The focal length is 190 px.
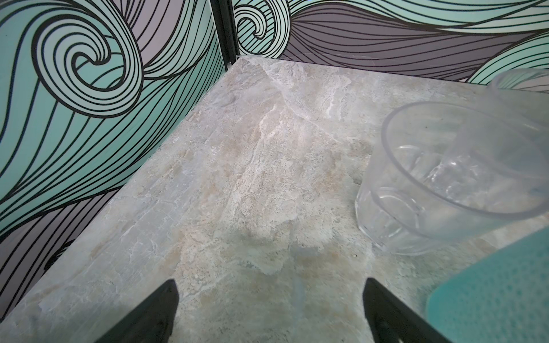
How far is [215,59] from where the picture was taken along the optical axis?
408 millimetres

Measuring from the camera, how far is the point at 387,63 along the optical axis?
1.172 feet

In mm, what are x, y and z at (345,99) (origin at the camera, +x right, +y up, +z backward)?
(113, 108, -294)

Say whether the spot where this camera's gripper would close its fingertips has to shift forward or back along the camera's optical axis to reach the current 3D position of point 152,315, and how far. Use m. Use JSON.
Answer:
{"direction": "back", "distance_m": 0.021}

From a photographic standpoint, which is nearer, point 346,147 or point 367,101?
point 346,147

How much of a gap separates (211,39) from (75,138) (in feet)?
0.955

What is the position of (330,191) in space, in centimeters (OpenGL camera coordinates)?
(6.3, -1.5, -20.4)

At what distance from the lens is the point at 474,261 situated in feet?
0.523

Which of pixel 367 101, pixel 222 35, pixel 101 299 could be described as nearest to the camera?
pixel 101 299

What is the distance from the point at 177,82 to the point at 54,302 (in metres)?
0.302

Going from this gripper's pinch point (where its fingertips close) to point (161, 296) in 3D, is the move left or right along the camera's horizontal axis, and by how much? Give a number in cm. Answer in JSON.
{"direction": "left", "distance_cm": 4.4}

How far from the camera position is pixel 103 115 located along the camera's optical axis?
238 millimetres

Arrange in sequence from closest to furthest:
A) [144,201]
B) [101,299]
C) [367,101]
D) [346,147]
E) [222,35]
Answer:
[101,299] → [144,201] → [346,147] → [367,101] → [222,35]

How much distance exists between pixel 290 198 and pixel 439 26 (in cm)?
35.8

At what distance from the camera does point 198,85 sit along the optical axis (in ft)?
1.244

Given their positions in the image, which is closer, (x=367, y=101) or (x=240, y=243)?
(x=240, y=243)

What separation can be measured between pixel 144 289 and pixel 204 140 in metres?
0.165

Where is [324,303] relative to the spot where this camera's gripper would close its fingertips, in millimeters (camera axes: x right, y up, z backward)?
(42, -40, -54)

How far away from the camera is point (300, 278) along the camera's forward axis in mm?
158

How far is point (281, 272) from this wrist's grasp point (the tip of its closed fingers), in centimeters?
7.3

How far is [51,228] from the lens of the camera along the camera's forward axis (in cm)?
21.3

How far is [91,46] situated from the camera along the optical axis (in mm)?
212

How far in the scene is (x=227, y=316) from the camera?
0.146m

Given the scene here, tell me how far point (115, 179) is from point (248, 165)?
19.3 centimetres

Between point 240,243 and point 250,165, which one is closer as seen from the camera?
point 240,243

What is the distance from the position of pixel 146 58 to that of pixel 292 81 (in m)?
0.220

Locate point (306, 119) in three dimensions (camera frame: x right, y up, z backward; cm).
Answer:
(5.0, 7.4, -27.3)
